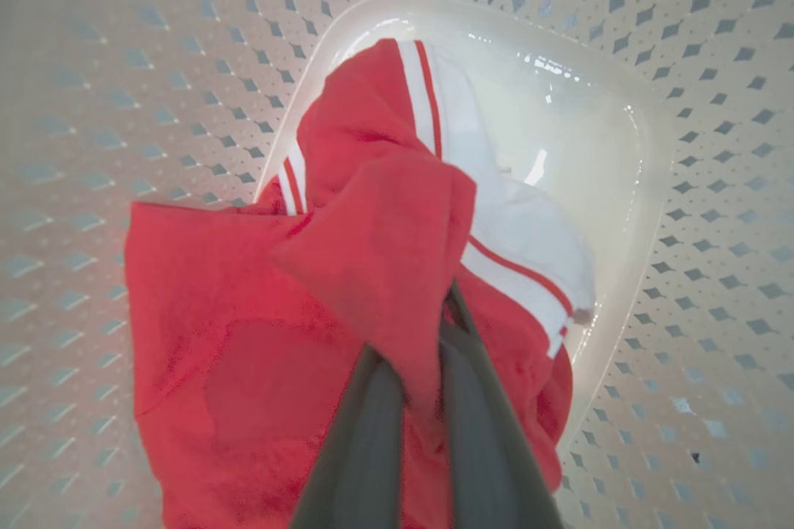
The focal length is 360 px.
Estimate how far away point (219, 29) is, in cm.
12.8
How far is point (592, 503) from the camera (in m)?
0.136
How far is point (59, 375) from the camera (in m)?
0.115
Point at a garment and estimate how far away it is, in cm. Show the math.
Position in the image: (232, 368)
Opposite edges: (130, 301), (589, 273)
Apparent size = √((589 − 130)² + (301 − 273)²) = 460 px
True size ≈ 19.5 cm
Depth = focal length × true size ÷ apparent size = 360 × 19.5 ÷ 460 = 15.3 cm
